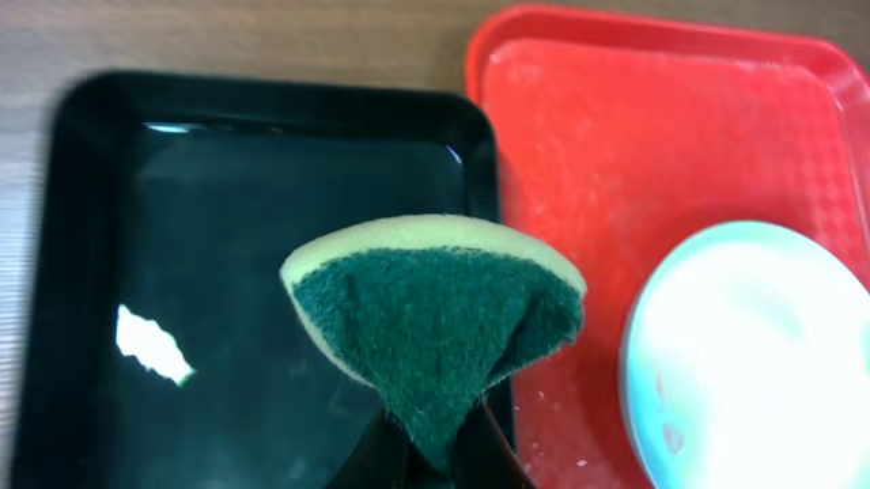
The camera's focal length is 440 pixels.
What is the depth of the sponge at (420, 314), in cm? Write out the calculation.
True size ≈ 3.9 cm
Edges: (354, 378), (510, 229)
Size in pixels = √((510 − 354)² + (378 − 229)²) = 216 px
Distance = focal length × true size ÷ size in pixels = 440 × 3.9 ÷ 216 = 7.9 cm
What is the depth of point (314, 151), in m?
0.230
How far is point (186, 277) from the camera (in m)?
0.207
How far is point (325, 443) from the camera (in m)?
0.206
